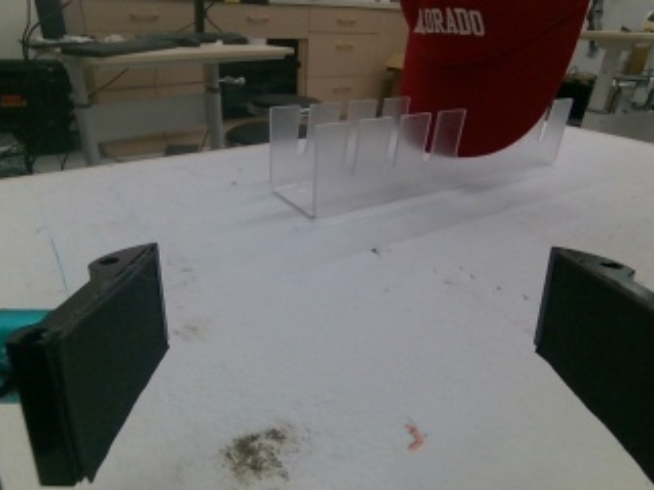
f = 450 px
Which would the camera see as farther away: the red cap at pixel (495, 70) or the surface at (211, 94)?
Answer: the surface at (211, 94)
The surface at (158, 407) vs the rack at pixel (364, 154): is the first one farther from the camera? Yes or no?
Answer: no
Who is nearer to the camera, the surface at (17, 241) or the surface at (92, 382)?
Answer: the surface at (92, 382)
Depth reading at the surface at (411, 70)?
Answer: approx. 15.5 in
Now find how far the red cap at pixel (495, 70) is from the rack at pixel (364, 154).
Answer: approx. 5.1 in
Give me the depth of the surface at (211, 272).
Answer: approx. 9.9 in
